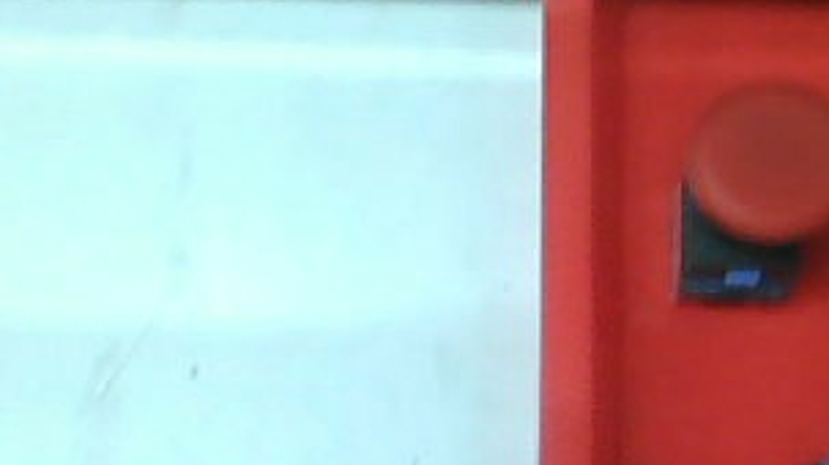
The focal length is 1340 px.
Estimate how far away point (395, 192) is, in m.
0.379
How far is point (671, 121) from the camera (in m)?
0.380
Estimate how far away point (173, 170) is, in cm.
38.1
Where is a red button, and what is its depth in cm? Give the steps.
Position in the image: (772, 149)
Edges: (755, 241), (789, 86)
Span in pixels = sqrt((789 - 755)**2 + (241 - 86)**2) = 159 px
Physical span ~ 3.6 cm
Distance from the camera = focal length * physical span / span in pixels = 1340 * 3.6 / 159 = 30.3 cm
